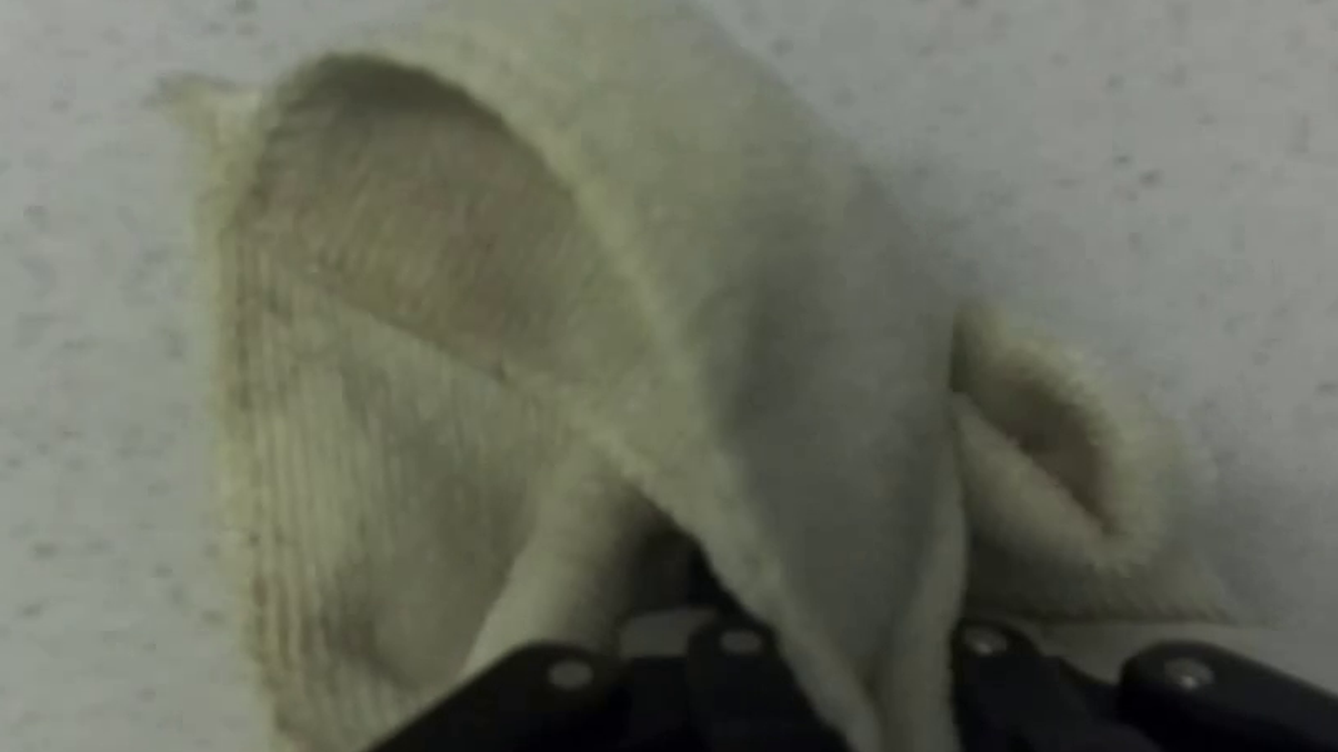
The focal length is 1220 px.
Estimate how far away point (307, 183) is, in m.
0.152
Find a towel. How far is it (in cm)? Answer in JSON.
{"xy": [595, 205], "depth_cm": 12.6}
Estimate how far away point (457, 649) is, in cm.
16.6
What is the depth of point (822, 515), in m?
0.134
